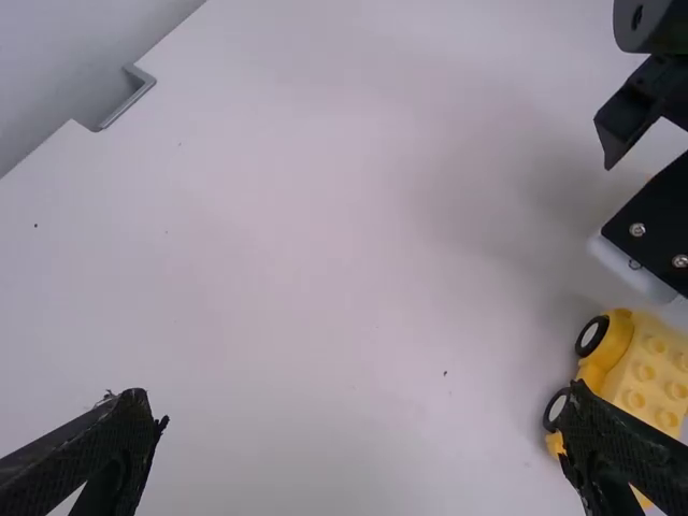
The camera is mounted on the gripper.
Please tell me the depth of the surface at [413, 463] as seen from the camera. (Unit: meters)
0.234 meters.

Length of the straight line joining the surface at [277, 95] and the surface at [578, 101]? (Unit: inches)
9.4 inches.

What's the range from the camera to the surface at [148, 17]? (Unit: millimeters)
365 millimeters.

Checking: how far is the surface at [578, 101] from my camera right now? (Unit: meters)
0.328 meters.

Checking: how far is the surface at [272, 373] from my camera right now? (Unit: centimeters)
25.3 centimeters.

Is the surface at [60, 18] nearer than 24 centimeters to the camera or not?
No.

